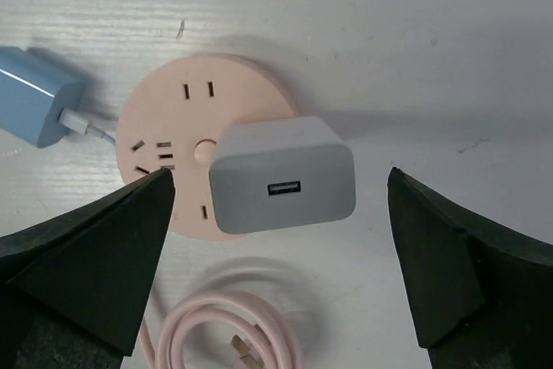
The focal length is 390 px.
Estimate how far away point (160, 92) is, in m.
0.20
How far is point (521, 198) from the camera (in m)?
0.23
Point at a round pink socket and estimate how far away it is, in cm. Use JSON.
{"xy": [180, 107], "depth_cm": 20.4}
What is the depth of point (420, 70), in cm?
21.9
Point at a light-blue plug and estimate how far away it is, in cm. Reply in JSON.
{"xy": [25, 97], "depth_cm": 20.5}
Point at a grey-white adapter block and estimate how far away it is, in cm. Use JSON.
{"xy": [282, 175], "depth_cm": 14.5}
